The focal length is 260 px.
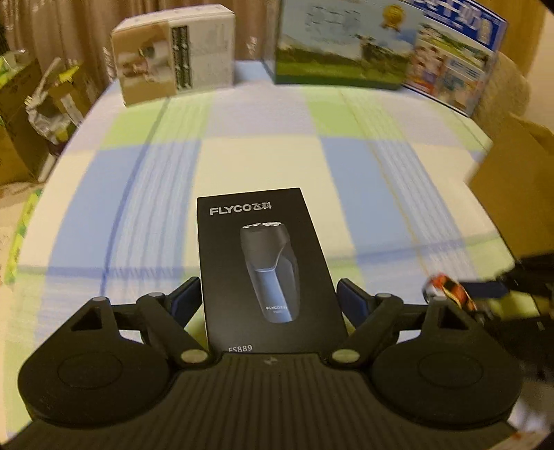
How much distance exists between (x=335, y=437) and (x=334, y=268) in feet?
0.58

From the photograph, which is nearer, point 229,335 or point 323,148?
point 229,335

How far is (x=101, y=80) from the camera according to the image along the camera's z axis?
1014 mm

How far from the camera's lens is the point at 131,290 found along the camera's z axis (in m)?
0.18

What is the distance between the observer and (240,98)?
36.3cm

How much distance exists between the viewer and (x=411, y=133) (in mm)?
350

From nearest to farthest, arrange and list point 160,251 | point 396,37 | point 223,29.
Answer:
point 160,251 → point 223,29 → point 396,37

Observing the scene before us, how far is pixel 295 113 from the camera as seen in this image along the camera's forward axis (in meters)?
0.35

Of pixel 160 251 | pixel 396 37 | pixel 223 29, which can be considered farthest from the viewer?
pixel 396 37

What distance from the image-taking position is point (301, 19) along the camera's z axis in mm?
303

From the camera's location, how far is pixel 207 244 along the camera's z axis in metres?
0.14

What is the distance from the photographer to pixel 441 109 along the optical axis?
1.434ft

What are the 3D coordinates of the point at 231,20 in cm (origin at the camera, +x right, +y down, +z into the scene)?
(-5.7, -28.6, 28.4)

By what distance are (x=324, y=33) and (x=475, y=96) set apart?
1.255 ft

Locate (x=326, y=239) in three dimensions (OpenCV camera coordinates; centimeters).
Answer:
(4.9, 1.6, 22.5)

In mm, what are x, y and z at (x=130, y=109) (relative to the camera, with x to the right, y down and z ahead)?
(-219, -173, 334)

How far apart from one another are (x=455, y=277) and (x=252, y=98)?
359 millimetres

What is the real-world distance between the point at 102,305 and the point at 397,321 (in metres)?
0.11

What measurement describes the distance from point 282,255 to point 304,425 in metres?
0.10

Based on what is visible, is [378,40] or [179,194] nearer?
[179,194]

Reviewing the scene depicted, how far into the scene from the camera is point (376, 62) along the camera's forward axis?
0.38m

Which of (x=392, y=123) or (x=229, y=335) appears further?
(x=392, y=123)

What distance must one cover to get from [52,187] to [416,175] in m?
0.46
